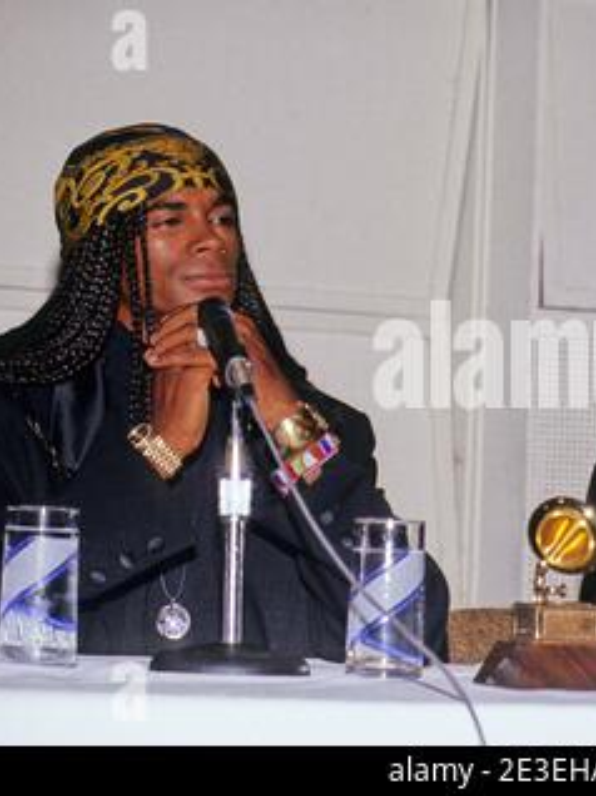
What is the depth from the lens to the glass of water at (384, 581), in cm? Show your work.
Opposite edges: (386, 516), (386, 677)
Actual size across the line of sight ≈ 20.3 cm
Apparent size = 677 - 516 = 161 px
Focal length ≈ 1790 px
Depth = focal length * actual size / apparent size = 1790 * 20.3 / 161 = 225.7 cm
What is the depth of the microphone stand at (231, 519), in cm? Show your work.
Opposite edges: (239, 398), (156, 671)
Actual size across the line of sight ≈ 34.5 cm
Apparent size = sqrt((239 - 156)^2 + (671 - 398)^2) = 285 px
Depth = focal length * actual size / apparent size = 1790 * 34.5 / 285 = 216.7 cm
